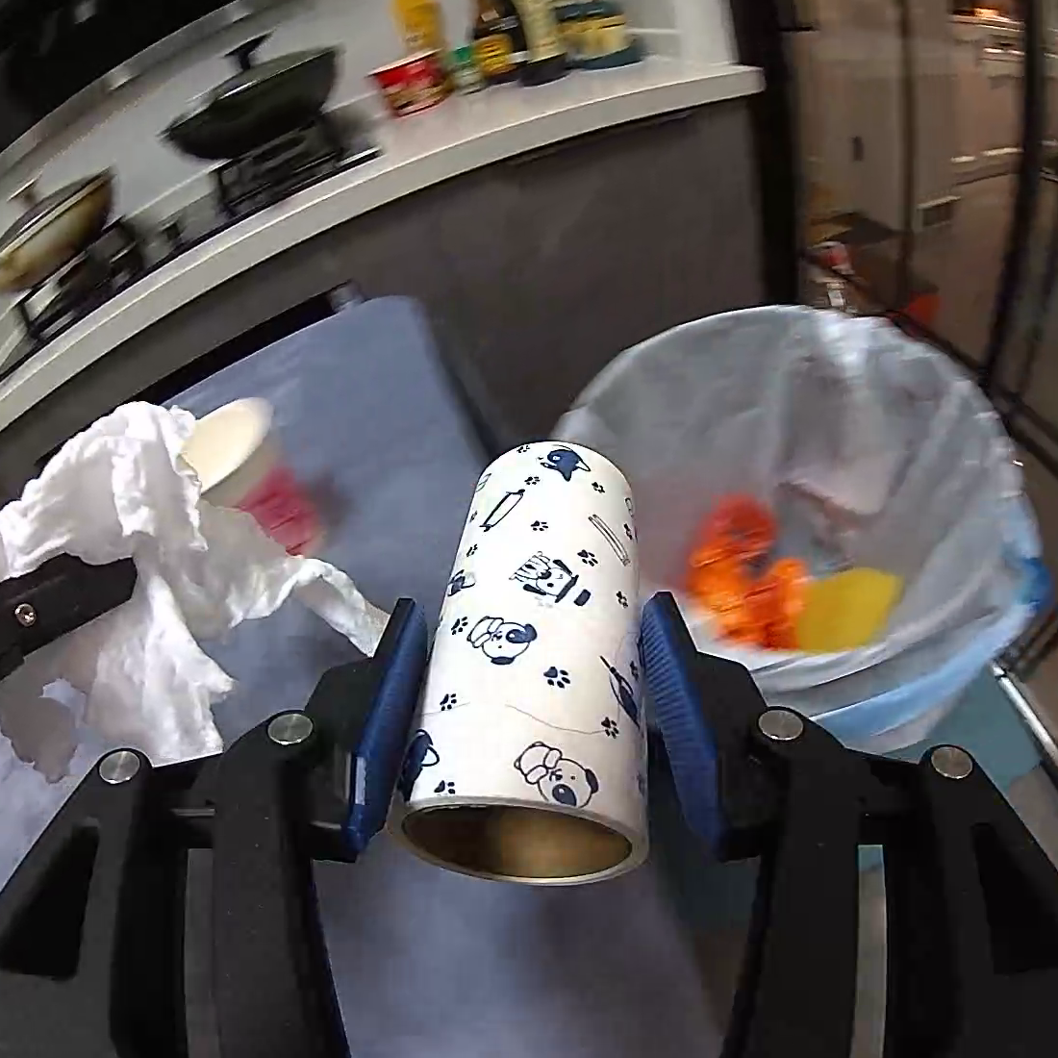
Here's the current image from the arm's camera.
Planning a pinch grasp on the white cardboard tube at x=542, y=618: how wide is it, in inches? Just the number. 1.5
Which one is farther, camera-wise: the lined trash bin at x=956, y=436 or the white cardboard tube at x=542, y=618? lined trash bin
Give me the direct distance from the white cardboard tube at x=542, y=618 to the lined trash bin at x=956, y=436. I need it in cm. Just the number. 28.9
